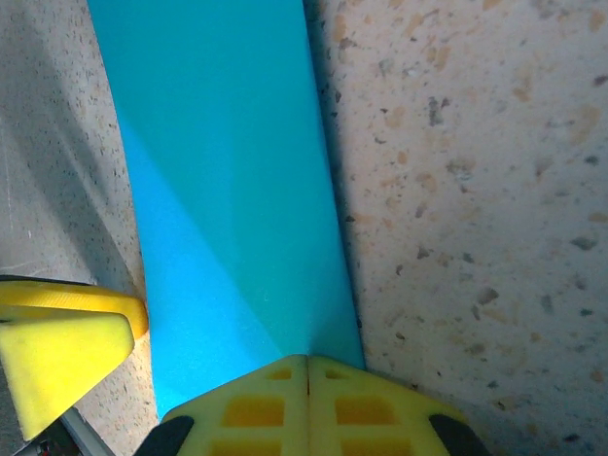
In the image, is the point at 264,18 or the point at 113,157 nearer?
the point at 264,18

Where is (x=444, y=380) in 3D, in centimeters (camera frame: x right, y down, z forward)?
(2.6, 2.8, 6.9)

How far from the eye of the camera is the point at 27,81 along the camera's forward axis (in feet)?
0.756

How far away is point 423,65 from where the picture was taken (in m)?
0.062

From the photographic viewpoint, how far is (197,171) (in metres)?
0.111

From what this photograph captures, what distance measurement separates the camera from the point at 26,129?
10.00 inches

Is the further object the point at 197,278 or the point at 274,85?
the point at 197,278

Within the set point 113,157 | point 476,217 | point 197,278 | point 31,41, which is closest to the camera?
point 476,217

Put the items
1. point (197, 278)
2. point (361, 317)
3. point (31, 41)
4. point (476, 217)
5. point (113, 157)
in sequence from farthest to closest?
point (31, 41) > point (113, 157) > point (197, 278) > point (361, 317) > point (476, 217)

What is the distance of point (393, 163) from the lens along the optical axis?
2.72 inches

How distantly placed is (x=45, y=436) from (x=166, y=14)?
41.6 centimetres

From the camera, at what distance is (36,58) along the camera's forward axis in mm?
210

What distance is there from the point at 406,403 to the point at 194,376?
9.2 centimetres

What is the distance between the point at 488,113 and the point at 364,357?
0.054 m

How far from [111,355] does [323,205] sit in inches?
3.84

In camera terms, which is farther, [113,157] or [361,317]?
[113,157]

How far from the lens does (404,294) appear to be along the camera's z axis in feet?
0.236

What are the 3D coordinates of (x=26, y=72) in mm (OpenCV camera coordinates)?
(-167, -94, 229)

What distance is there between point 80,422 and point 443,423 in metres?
0.370

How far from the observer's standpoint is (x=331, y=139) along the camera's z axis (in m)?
0.078

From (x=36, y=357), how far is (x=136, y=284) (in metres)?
0.056

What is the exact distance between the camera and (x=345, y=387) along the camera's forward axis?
0.073m

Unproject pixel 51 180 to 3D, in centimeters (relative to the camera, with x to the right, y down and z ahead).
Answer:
(-15.6, -2.9, 23.3)
